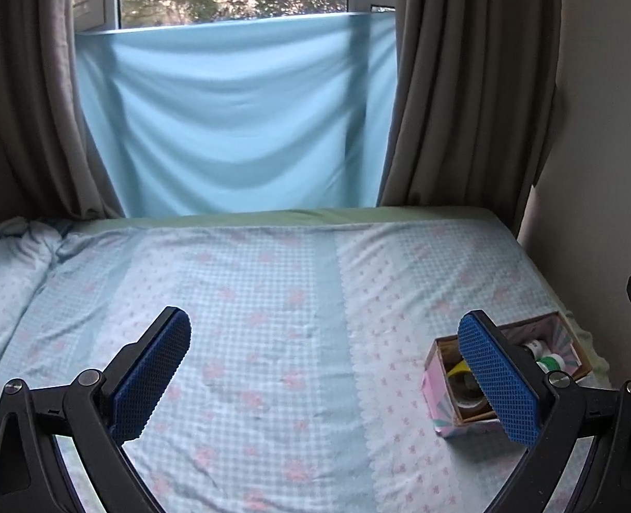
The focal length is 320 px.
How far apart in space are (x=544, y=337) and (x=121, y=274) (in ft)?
3.61

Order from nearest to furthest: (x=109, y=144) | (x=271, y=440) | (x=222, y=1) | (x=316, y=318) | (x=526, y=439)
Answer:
(x=526, y=439) → (x=271, y=440) → (x=316, y=318) → (x=222, y=1) → (x=109, y=144)

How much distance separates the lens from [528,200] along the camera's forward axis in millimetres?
1001

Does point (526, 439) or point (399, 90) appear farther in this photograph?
point (399, 90)

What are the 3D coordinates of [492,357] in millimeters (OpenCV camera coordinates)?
(56, 34, 88)

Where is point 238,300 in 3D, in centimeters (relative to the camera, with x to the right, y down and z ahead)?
(-18.3, 10.7, 74.5)

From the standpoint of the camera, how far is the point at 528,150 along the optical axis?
2.865 feet

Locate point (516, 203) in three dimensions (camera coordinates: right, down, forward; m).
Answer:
(0.740, -0.178, 0.996)

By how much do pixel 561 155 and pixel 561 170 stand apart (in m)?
0.05

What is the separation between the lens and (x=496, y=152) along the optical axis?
0.95m

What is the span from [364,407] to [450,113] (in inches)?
32.99

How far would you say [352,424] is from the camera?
1.713 feet

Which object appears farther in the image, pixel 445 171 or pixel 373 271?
pixel 445 171

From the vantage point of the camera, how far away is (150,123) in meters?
1.01

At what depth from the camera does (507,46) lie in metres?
0.70

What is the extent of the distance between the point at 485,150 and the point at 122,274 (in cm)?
122.6

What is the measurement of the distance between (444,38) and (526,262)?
696 millimetres

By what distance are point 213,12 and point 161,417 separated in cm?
117.2

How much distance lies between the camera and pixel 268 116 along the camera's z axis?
103.3 cm

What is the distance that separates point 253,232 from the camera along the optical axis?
92.5cm

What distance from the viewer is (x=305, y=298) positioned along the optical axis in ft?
2.47

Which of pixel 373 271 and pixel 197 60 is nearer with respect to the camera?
pixel 373 271

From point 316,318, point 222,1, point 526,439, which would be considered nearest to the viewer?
point 526,439
